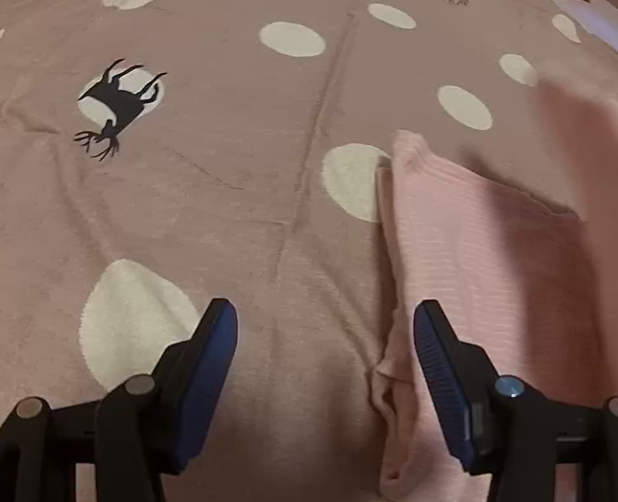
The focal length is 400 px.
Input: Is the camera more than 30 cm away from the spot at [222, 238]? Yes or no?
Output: no
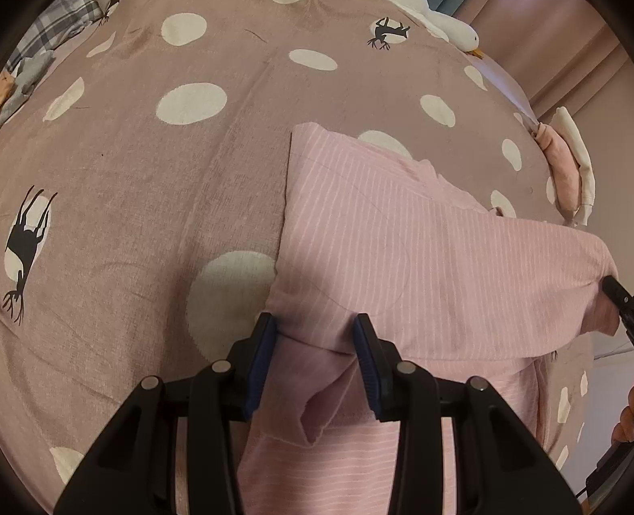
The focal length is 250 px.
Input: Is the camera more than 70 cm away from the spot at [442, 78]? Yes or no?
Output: no
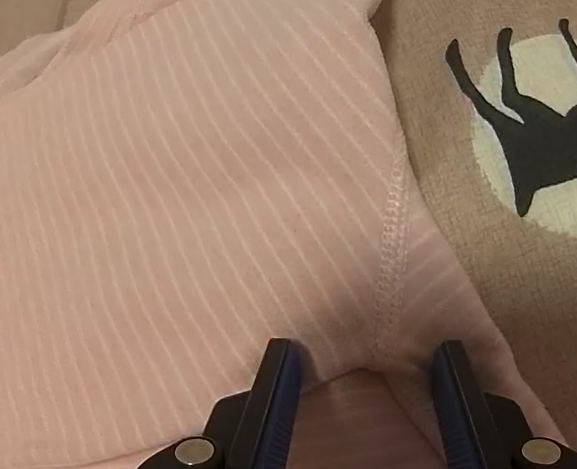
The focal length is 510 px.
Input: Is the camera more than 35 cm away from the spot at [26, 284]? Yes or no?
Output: no
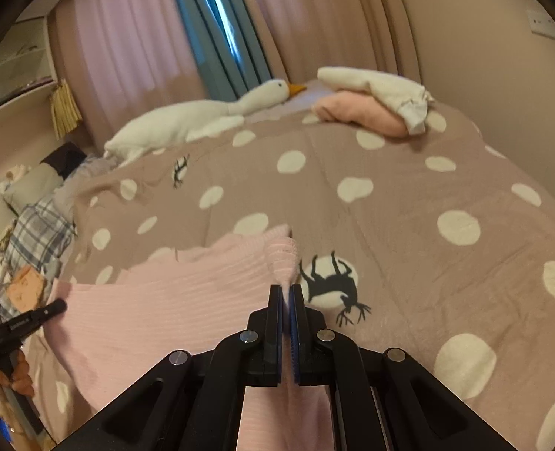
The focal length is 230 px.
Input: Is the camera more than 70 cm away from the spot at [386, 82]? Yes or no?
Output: no
